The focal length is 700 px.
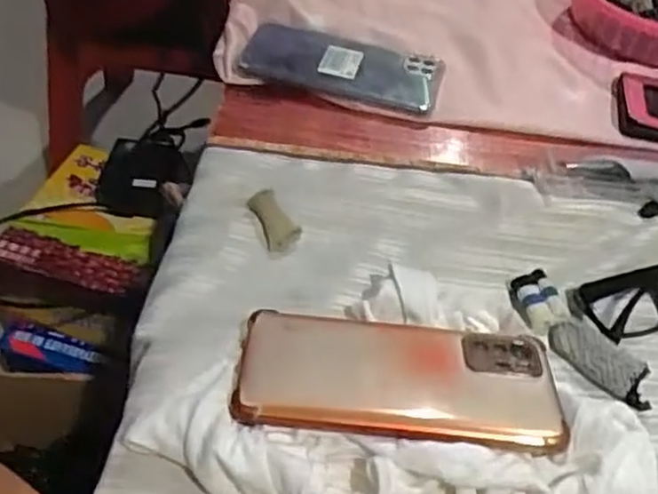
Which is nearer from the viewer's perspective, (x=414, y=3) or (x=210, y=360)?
(x=210, y=360)

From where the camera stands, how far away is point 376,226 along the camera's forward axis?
0.464 metres

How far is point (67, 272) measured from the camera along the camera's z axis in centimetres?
74.7

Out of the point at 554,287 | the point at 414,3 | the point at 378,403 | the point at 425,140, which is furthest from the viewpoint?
the point at 414,3

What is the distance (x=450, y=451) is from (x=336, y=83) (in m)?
0.321

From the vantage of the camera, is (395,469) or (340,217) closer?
(395,469)

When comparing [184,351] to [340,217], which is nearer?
[184,351]

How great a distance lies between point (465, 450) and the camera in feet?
1.072

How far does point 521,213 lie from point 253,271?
18.6cm

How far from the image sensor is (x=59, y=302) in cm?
73.3

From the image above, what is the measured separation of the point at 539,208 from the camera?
0.482 meters

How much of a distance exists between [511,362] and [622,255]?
13.0cm

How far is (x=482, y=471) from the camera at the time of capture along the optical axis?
0.320 metres

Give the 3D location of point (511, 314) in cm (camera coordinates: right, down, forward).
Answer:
(10.7, 4.0, 41.6)

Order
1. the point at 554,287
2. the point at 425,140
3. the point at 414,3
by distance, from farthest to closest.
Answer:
the point at 414,3
the point at 425,140
the point at 554,287

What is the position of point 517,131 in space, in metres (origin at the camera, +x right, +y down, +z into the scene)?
(0.146, -0.089, 0.546)

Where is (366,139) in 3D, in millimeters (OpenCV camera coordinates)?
(28, -80, 530)

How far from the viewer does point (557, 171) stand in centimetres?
51.2

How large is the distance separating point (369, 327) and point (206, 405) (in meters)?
0.098

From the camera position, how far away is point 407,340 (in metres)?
0.378

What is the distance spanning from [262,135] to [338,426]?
257 mm

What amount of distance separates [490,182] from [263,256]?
0.576 feet

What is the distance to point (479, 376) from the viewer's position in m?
0.360
